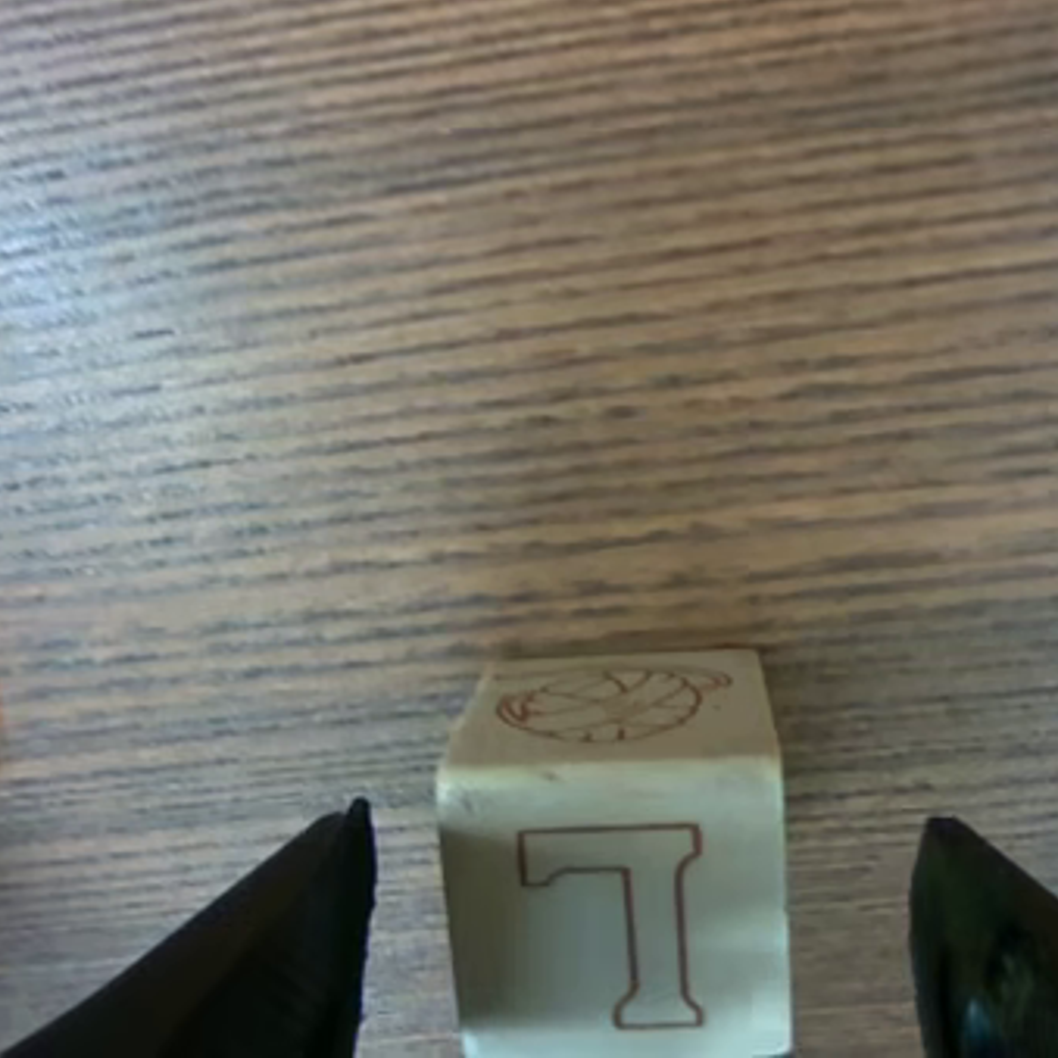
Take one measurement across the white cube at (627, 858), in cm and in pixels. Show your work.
Physical span ≈ 2.9 cm
Endpoints: (443, 867), (783, 851)
Span in pixels = √((783 - 443)² + (867 - 851)²) = 340 px
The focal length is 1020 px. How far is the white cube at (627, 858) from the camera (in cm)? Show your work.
Depth = focal length · physical span / span in pixels = 1020 · 2.9 / 340 = 8.7 cm
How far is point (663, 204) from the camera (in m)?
0.107
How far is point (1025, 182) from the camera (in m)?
0.105
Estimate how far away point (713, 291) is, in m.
0.108
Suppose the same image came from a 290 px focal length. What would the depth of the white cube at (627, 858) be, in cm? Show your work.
Depth = focal length · physical span / span in pixels = 290 · 2.9 / 340 = 2.5 cm
